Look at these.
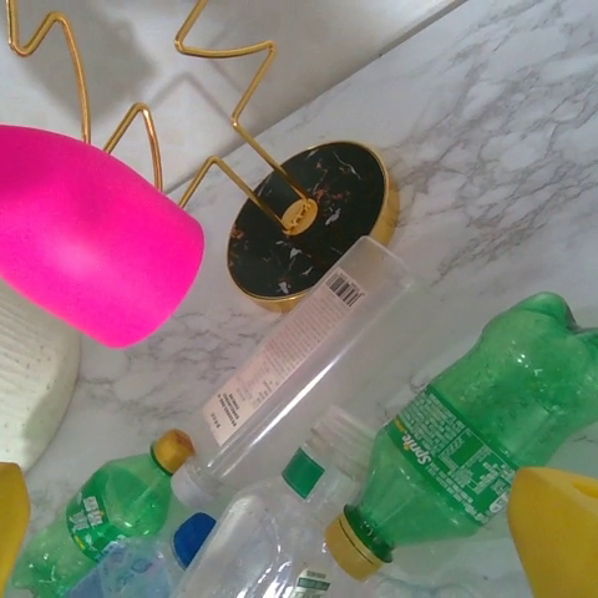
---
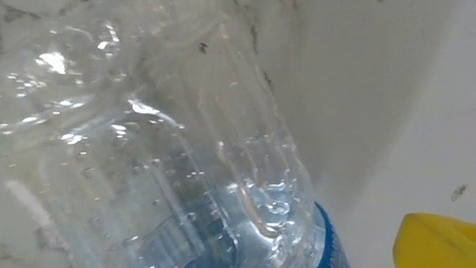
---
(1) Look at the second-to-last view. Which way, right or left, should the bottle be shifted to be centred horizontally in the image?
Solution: left
